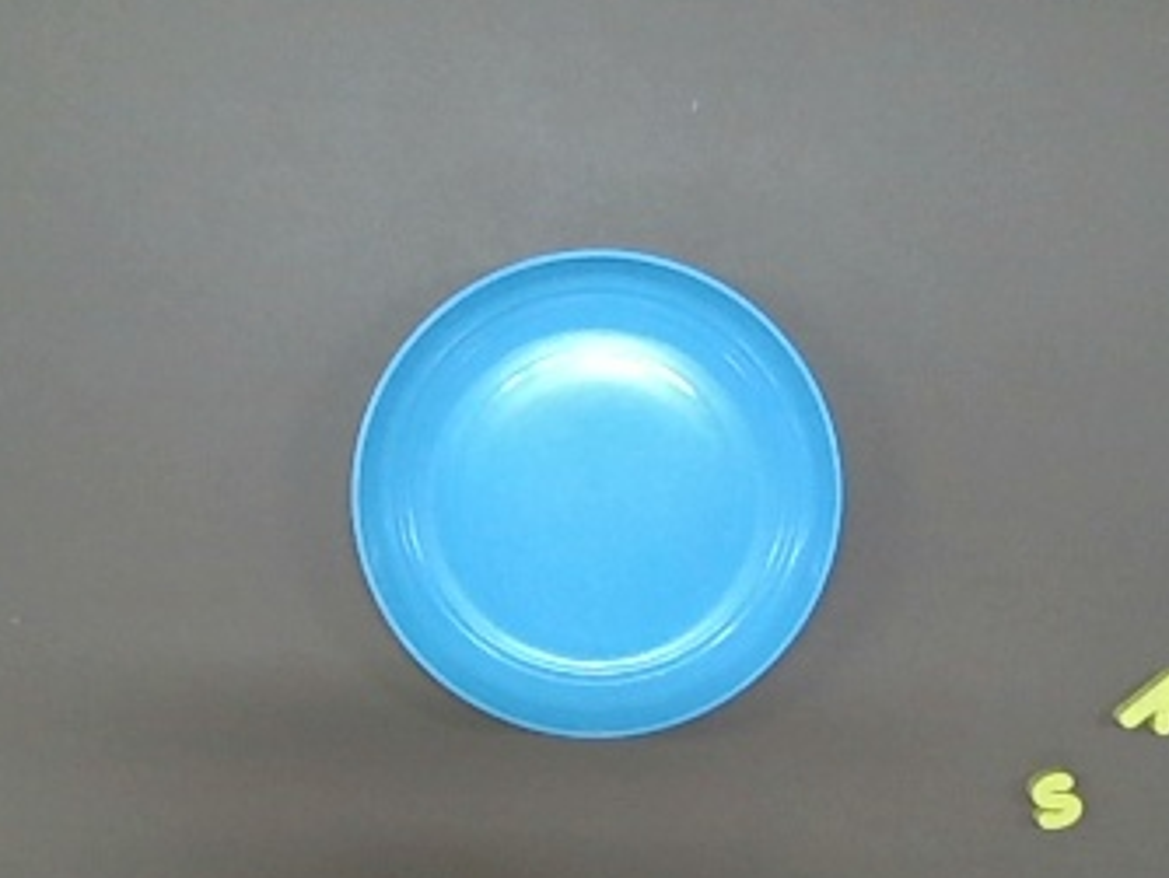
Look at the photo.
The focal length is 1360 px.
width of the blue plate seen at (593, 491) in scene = 19.6 centimetres
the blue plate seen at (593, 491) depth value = 56.5 centimetres
